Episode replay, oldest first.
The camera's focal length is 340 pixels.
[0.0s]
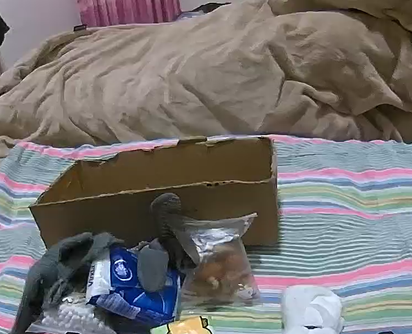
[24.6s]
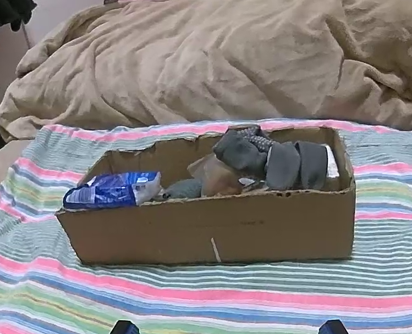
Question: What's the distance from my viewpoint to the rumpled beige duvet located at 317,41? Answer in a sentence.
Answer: Seen from the camera, the rumpled beige duvet located at 317,41 lies at a depth of 42.3 cm.

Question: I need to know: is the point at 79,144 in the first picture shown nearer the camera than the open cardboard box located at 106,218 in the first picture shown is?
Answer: no

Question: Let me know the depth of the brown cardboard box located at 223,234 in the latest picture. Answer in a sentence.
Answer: The camera is separated from the brown cardboard box located at 223,234 in the latest picture by 25.9 cm.

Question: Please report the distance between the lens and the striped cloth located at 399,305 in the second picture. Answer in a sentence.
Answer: In camera coordinates, the striped cloth located at 399,305 in the second picture has a depth of 21.0 cm.

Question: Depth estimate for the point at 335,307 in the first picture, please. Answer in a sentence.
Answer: The camera is separated from the point at 335,307 in the first picture by 21.9 cm.

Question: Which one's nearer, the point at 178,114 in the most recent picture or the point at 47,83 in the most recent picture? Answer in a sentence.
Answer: The nearer to the camera, of the point at 178,114 in the most recent picture and the point at 47,83 in the most recent picture, is the point at 178,114 in the most recent picture.

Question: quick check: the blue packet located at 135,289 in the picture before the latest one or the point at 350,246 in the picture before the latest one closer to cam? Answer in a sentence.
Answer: Out of the blue packet located at 135,289 in the picture before the latest one and the point at 350,246 in the picture before the latest one, closest to the camera is the blue packet located at 135,289 in the picture before the latest one.

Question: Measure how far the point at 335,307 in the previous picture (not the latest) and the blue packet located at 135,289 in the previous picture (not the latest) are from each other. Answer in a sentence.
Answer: Measured in 3D, the distance from the point at 335,307 in the previous picture (not the latest) to the blue packet located at 135,289 in the previous picture (not the latest) is 15.3 cm.

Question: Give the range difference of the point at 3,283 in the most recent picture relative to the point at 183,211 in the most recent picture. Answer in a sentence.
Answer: The point at 3,283 in the most recent picture is more remote from the camera than the point at 183,211 in the most recent picture by 8.7 cm.

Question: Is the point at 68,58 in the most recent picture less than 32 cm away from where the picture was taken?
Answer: no

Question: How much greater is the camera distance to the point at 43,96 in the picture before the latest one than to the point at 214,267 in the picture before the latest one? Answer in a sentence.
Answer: The depth of the point at 43,96 in the picture before the latest one exceeds that of the point at 214,267 in the picture before the latest one by 41.1 cm.

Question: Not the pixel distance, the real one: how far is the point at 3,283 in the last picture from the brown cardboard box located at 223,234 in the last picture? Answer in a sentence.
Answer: The vector from the point at 3,283 in the last picture to the brown cardboard box located at 223,234 in the last picture has a length of 28.4 cm.

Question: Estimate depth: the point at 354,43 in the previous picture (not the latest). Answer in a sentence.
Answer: The distance from the camera to the point at 354,43 in the previous picture (not the latest) is 45.8 cm.

